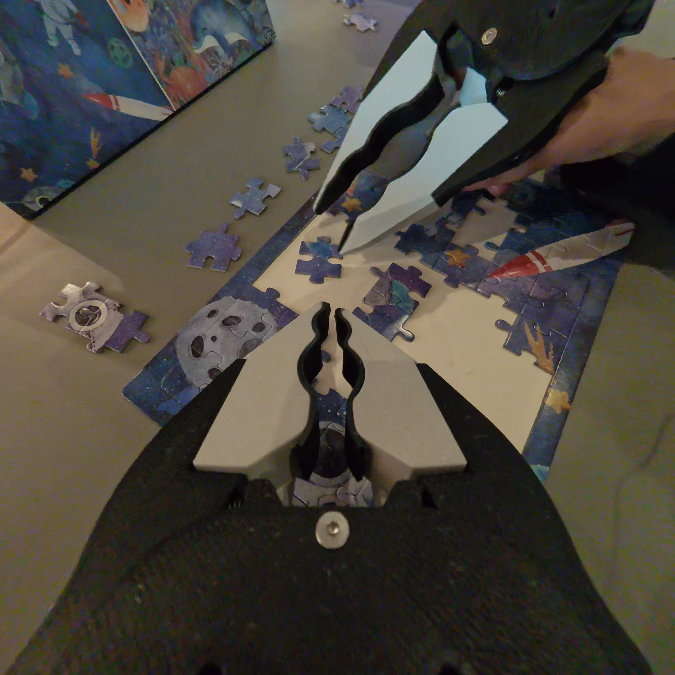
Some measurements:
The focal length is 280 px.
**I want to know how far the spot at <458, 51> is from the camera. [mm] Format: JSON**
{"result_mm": 137}

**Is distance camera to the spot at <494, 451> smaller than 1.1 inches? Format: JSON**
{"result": false}

